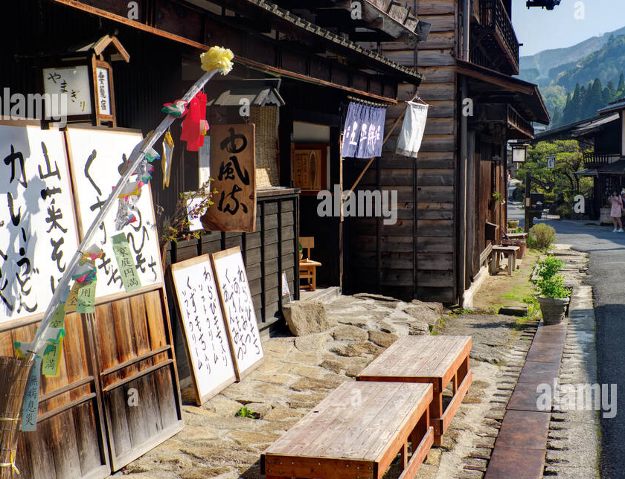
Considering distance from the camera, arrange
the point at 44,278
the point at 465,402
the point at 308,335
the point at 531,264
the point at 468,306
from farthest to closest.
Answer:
the point at 531,264, the point at 468,306, the point at 308,335, the point at 465,402, the point at 44,278

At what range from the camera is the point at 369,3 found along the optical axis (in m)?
10.4

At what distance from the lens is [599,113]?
54.7m

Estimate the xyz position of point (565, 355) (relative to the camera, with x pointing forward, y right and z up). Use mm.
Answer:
(11055, 3896, -1798)

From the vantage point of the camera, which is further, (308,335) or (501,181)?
(501,181)

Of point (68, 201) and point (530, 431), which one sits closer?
point (68, 201)

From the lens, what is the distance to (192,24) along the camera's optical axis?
6815 millimetres

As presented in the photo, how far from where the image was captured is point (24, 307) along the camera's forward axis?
551 centimetres

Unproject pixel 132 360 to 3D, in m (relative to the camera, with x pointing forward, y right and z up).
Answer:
(6.67, -1.62, -1.09)

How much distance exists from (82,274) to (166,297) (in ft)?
7.68

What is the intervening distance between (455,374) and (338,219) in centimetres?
627

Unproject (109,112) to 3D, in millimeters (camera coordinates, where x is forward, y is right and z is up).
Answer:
(5863, -1598, 999)

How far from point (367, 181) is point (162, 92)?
315 inches

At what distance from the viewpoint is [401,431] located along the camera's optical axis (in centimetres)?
548

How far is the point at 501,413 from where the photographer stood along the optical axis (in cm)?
840

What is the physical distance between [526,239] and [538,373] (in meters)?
19.4

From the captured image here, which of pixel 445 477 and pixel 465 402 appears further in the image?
pixel 465 402

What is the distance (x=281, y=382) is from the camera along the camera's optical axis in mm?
9197

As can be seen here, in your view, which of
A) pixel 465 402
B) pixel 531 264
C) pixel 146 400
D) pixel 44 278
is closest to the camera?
pixel 44 278

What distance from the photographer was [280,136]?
12.2 meters

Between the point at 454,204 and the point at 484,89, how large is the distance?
2.83 meters

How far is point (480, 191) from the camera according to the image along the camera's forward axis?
2022 centimetres

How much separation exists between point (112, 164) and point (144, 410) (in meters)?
2.28
